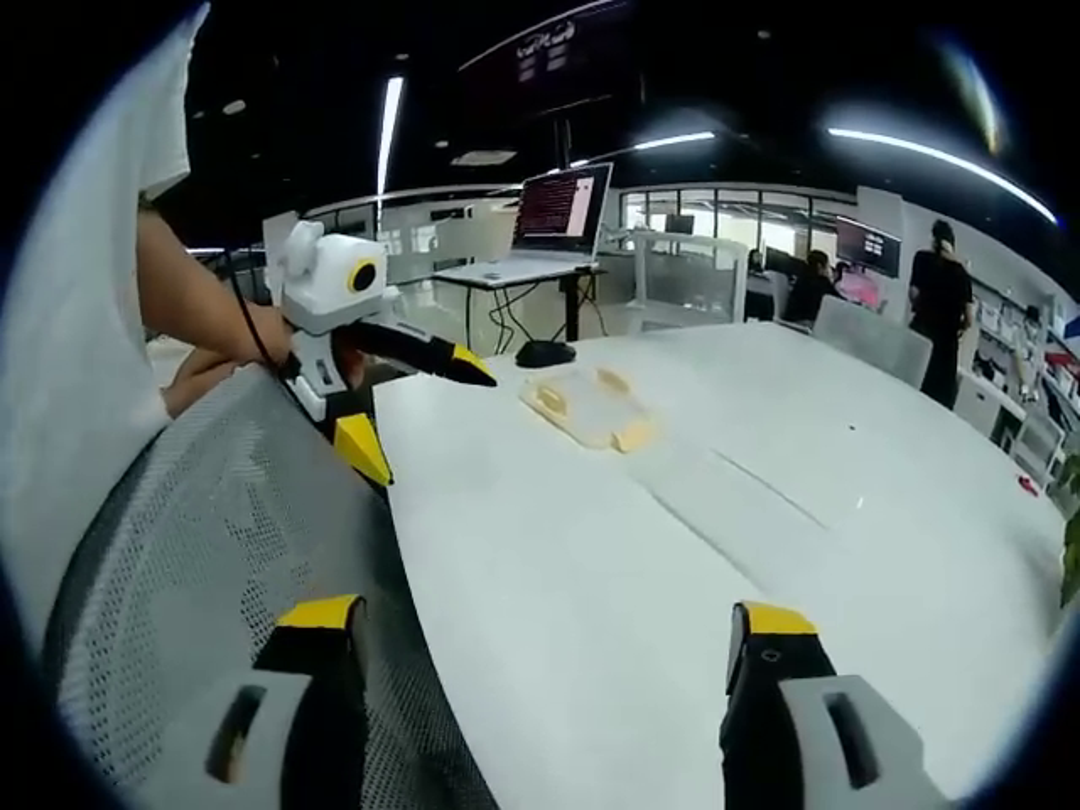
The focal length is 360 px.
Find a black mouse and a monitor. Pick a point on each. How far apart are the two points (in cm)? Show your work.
Black mouse: at (537, 353), depth: about 56.7 cm
Monitor: at (561, 210), depth: about 72.1 cm
Offset across the image: about 39.8 cm
Depth offset = 72.1 - 56.7 = 15.4 cm
Distance = sqrt(offset across the image^2 + depth offset^2) = sqrt(39.8^2 + 15.4^2) = 42.7 cm
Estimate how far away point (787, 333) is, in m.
0.788
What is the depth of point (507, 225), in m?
4.527
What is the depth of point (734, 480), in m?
0.304
